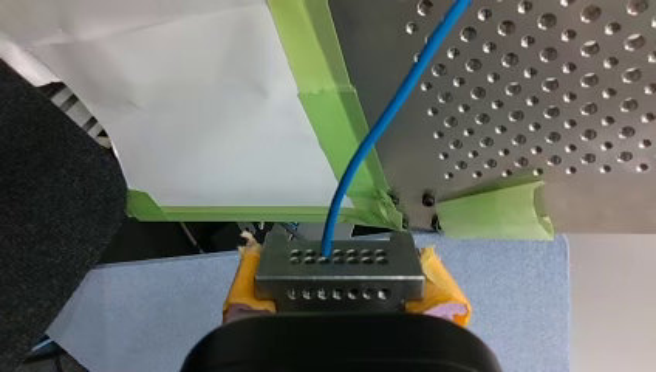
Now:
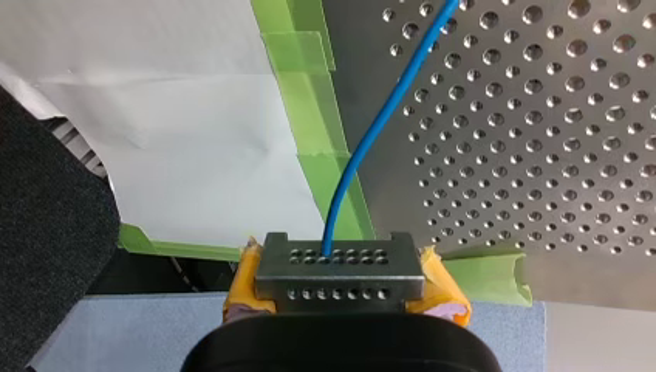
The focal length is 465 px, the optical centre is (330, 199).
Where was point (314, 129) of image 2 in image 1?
[313, 62]
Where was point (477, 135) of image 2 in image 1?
[486, 49]
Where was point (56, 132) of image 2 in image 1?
[55, 99]
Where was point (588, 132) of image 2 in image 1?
[607, 32]
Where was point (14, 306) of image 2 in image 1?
[27, 274]
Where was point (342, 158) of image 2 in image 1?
[345, 94]
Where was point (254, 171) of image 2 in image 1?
[255, 117]
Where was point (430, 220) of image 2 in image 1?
[443, 155]
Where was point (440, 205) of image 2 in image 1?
[451, 135]
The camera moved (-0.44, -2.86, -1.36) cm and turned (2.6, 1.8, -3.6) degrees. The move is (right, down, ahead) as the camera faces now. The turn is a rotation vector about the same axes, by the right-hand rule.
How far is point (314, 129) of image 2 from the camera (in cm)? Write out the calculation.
In image 1: (313, 62)
Lens distortion: small
Without the rotation = (313, 62) rotated by (-2.6, -1.8, 3.6) degrees = (307, 83)
Shift in y = 83 - 129 = -46 px
Pixels from centre = 83 - 199 = -116 px
Depth = (focal length · move down - pixels from centre · move ahead) / shift = (465 · (-2.86) - (-116) · (-1.36)) / (-46) = (-1329.9 - 157.76) / (-46) = -1487.66 / (-46) = 32.3 cm
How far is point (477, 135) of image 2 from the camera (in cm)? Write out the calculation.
In image 1: (486, 49)
Lens distortion: small
Without the rotation = (486, 49) rotated by (-2.6, -1.8, 3.6) degrees = (476, 83)
Shift in y = 83 - 135 = -52 px
Pixels from centre = 83 - 199 = -116 px
Depth = (focal length · move down - pixels from centre · move ahead) / shift = (465 · (-2.86) - (-116) · (-1.36)) / (-52) = (-1329.9 - 157.76) / (-52) = -1487.66 / (-52) = 28.6 cm
